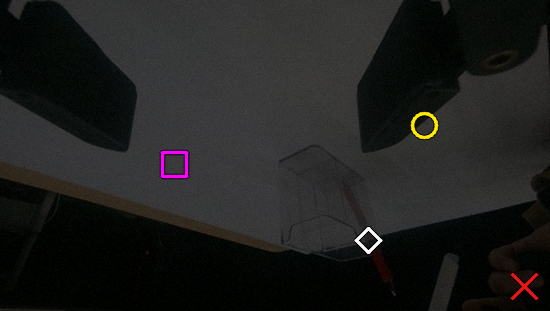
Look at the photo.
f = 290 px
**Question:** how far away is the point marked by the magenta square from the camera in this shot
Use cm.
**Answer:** 36.1 cm

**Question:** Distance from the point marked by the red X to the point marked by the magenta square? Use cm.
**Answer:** 38.9 cm

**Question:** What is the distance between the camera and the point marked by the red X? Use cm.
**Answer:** 26.6 cm

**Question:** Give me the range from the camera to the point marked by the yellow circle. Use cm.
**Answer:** 30.5 cm

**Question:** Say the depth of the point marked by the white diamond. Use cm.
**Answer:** 33.0 cm

